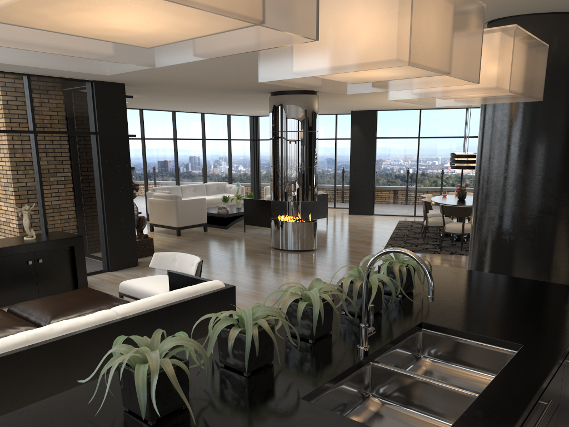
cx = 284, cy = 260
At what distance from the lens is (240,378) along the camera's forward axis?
5.46 ft

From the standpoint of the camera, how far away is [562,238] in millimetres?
3825

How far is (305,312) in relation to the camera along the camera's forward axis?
1.96 metres

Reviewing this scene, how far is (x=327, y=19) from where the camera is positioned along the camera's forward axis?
1.43 m

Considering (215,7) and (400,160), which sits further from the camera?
(400,160)

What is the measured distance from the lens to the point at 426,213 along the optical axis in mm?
9475

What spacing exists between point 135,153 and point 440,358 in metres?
11.2

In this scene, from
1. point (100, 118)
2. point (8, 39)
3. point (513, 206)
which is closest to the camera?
point (8, 39)

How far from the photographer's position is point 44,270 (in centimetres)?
602

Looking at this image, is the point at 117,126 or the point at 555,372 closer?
the point at 555,372

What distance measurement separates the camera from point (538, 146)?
11.9ft

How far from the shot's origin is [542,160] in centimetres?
366

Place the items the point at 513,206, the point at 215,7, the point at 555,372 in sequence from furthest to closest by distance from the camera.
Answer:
1. the point at 513,206
2. the point at 555,372
3. the point at 215,7

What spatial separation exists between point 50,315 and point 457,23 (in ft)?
12.4

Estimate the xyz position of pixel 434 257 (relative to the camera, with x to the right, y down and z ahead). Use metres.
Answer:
(2.52, -0.05, 8.24)

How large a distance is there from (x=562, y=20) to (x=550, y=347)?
270 centimetres

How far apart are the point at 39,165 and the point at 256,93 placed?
12.6 feet

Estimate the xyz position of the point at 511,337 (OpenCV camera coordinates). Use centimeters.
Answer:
(93, 32, 200)

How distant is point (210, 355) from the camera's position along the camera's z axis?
1847 mm

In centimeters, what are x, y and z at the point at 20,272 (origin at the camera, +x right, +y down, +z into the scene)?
(-312, 14, 580)

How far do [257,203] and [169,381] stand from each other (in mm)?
9060

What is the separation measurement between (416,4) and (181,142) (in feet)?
40.7
